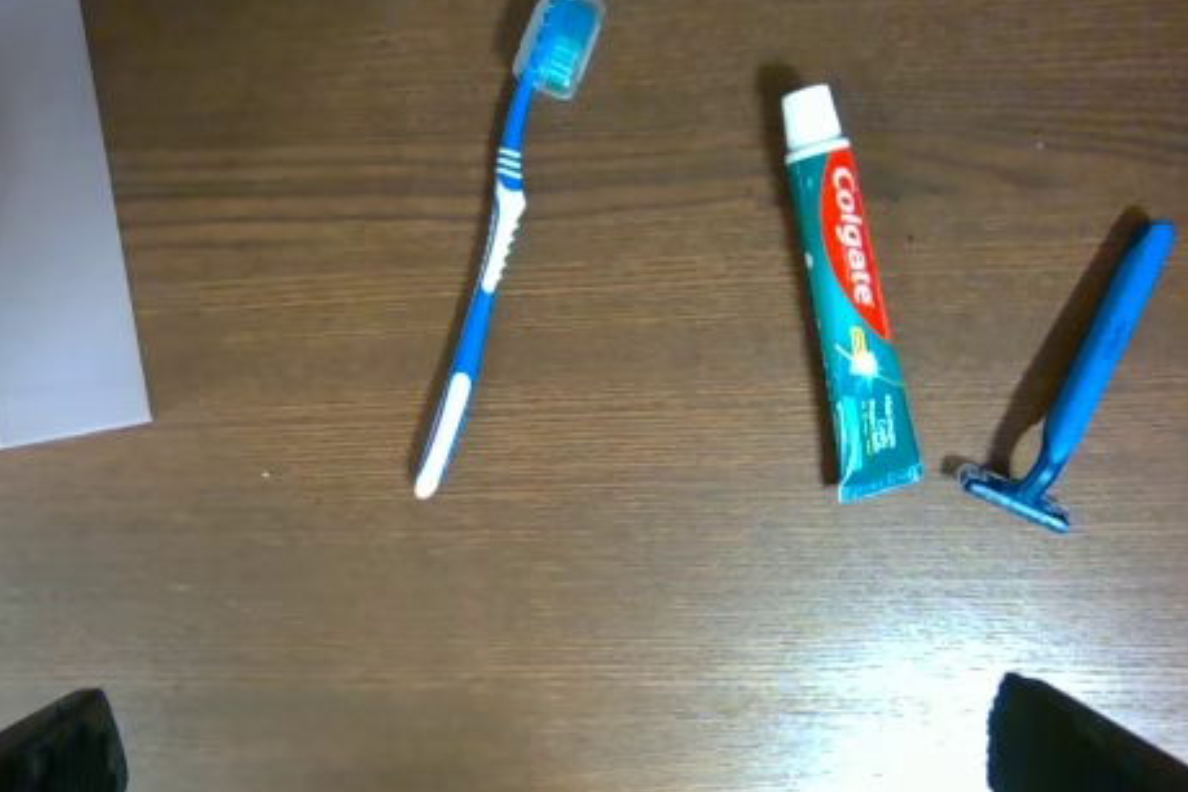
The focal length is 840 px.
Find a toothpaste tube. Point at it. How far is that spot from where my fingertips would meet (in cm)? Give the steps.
Where the fingertips would meet: pixel (521, 738), depth ≈ 9.5 cm
Toothpaste tube: pixel (855, 330), depth ≈ 29.4 cm
Forward = object depth − fingertip depth = 29.4 − 9.5 = 19.9 cm
Right of the fingertips ≈ 11.7 cm
Down from the fingertips ≈ -7.0 cm
Total distance = √(forward² + right² + down²) = √(19.9² + 11.7² + (-7.0)²) = 24.1 cm
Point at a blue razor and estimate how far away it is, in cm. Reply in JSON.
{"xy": [1023, 498], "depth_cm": 30.3}
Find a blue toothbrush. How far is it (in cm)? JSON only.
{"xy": [557, 47], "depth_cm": 29.5}
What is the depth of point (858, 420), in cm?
30.0
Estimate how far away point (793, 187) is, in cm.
29.5
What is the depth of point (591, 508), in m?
0.32
